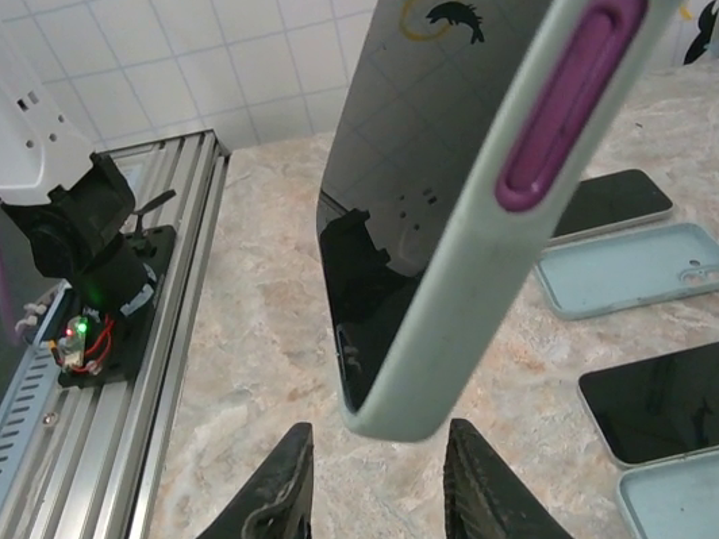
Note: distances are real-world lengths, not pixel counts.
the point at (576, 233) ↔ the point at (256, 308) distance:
296 mm
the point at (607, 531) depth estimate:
305 mm
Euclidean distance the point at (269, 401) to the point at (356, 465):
89 mm
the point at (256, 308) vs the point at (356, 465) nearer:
the point at (356, 465)
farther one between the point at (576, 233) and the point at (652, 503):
the point at (576, 233)
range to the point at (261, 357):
444 mm
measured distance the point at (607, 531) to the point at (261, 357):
277 mm
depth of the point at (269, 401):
412 mm
